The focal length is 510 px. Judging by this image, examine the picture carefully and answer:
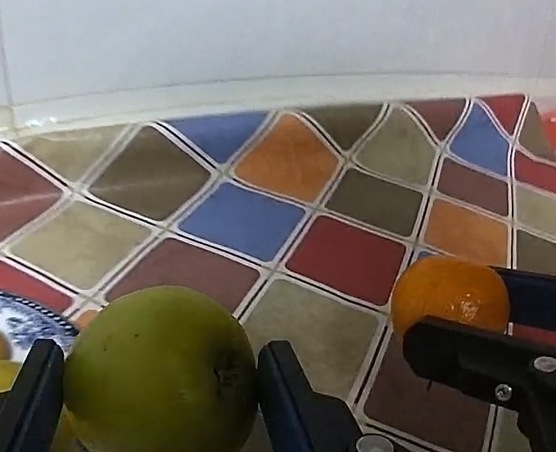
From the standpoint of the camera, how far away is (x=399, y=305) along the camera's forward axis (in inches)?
6.47

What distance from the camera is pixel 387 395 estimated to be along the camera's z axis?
243mm

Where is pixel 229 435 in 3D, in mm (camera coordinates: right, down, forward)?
(-9, 47, 107)

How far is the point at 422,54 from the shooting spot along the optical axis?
45.6 cm

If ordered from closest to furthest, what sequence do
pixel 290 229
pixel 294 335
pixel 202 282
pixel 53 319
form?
pixel 53 319 → pixel 294 335 → pixel 202 282 → pixel 290 229

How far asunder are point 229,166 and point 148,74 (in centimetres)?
9.2

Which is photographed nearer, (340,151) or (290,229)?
(290,229)

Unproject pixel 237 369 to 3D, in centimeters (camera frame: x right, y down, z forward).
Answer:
(-0.9, 3.4, 11.4)

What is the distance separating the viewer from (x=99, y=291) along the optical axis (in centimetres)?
26.8

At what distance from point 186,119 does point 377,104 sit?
0.174 metres

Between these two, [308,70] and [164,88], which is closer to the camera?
[164,88]

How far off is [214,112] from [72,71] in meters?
0.110

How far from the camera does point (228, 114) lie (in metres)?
0.371

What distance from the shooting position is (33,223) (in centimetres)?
30.7

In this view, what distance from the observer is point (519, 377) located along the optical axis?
0.115 metres

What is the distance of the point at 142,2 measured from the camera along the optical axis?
0.315 metres

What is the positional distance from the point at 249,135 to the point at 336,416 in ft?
0.996

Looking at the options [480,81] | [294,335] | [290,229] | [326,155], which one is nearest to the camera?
[294,335]

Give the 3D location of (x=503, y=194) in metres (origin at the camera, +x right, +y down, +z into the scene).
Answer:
(0.207, -0.027, 0.426)

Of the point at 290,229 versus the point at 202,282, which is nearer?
the point at 202,282

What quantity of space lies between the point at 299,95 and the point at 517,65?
31.3 cm

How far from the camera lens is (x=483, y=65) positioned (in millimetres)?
504

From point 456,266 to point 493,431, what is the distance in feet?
0.412
